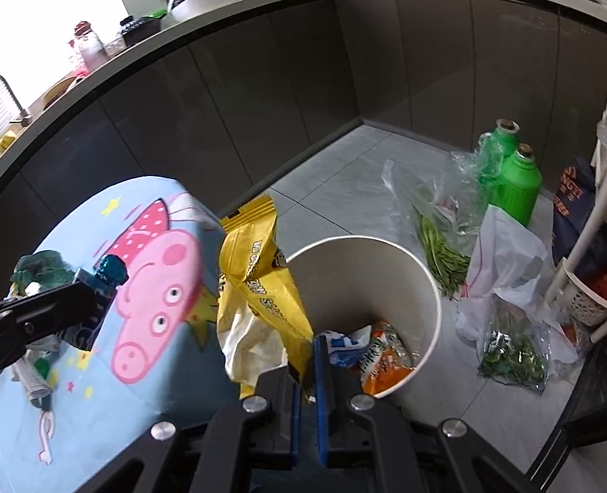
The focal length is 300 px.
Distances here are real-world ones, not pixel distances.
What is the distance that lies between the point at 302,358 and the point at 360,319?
36.4 centimetres

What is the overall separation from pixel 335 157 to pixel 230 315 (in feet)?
4.205

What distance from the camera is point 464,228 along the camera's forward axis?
28.85 inches

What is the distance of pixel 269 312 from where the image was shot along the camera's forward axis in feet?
0.408

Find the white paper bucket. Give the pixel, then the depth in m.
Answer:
(423, 297), 0.312 m

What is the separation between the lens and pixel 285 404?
77mm

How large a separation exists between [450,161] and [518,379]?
23.63 inches

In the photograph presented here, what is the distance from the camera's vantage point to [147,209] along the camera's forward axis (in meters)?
0.345

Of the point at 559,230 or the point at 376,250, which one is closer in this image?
the point at 376,250

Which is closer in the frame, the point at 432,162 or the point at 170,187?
the point at 170,187

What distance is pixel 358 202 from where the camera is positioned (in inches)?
43.08

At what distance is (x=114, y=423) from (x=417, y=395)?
2.166 ft

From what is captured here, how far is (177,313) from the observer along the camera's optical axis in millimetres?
222

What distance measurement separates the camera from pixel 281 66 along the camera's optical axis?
102.9cm

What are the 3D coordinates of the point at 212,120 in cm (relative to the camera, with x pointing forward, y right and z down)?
(97.4, -33.0, -46.4)

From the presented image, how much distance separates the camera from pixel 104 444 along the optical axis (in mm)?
154

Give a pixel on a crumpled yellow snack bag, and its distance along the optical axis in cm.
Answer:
(260, 283), 14.9 cm

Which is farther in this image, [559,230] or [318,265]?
[559,230]

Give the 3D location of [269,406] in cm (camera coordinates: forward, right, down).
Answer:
(7.4, -1.0, 4.5)
